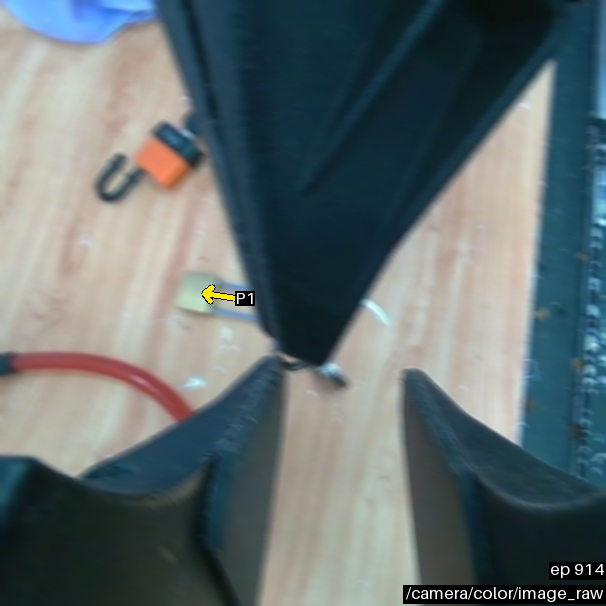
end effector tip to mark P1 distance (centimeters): 27.3
